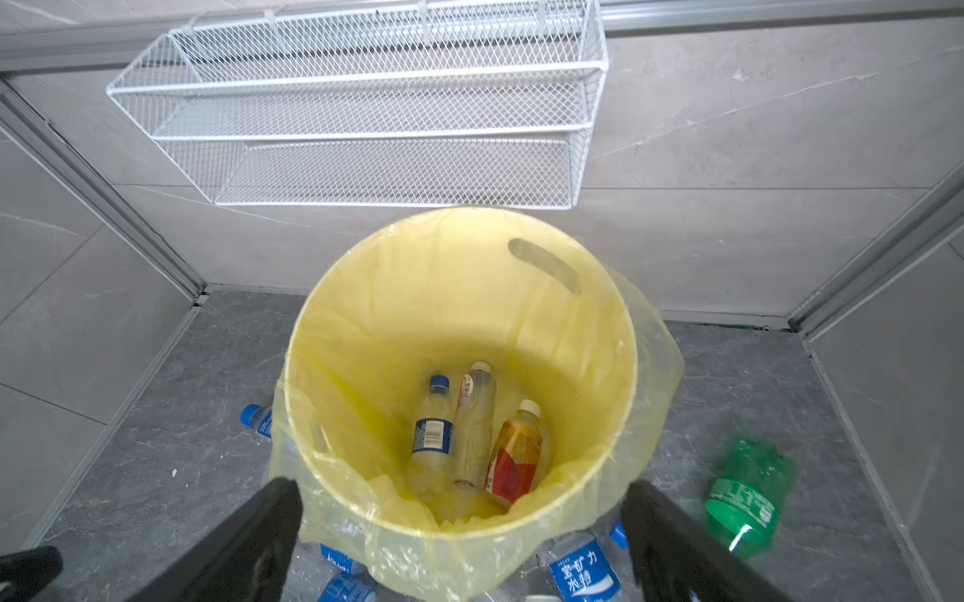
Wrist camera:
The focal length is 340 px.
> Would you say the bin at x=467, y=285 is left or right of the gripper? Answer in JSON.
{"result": "right"}
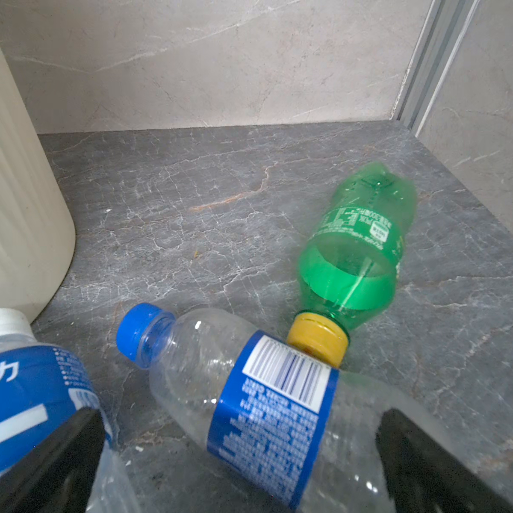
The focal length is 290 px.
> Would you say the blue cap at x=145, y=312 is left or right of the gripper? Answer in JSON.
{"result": "left"}
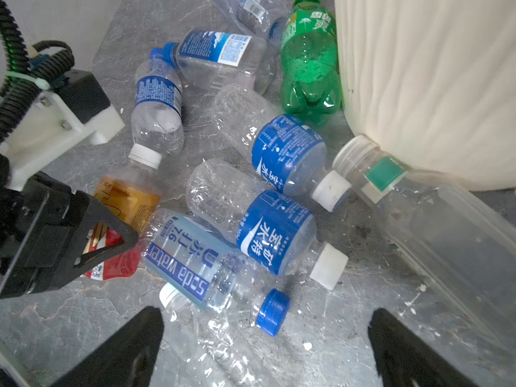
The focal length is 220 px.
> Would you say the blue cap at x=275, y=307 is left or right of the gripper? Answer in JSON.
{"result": "right"}
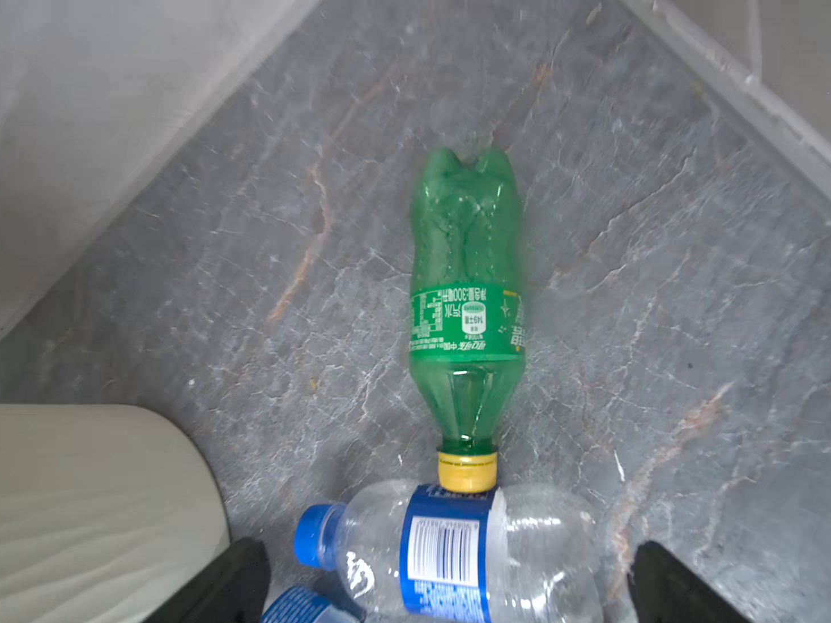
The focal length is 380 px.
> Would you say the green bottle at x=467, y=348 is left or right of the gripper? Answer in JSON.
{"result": "right"}
